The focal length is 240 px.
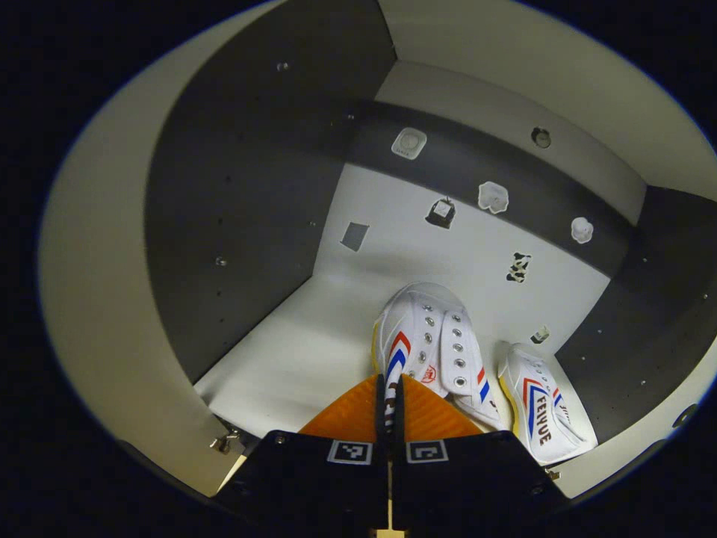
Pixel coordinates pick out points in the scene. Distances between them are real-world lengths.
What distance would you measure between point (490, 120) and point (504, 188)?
9.5cm

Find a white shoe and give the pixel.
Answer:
[427,347]

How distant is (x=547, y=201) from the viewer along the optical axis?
21.1 centimetres

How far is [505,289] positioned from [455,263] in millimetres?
87

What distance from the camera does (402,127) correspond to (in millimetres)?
216

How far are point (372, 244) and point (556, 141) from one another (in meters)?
0.28

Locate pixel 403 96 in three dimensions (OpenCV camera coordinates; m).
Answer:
(0.041, -0.219, 0.195)

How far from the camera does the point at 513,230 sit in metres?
0.24

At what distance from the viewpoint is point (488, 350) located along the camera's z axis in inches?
10.73

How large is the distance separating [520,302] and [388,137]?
0.30m

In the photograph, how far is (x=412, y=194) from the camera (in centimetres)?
25.3

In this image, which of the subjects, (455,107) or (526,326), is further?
(526,326)

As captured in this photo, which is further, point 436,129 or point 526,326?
point 526,326

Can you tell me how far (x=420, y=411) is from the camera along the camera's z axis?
8.3cm

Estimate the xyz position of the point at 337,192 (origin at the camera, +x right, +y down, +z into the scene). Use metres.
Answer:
(-0.026, -0.103, 0.270)

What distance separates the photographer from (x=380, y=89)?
0.20 metres

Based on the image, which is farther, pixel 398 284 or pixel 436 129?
pixel 398 284

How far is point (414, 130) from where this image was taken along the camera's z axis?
0.707 feet
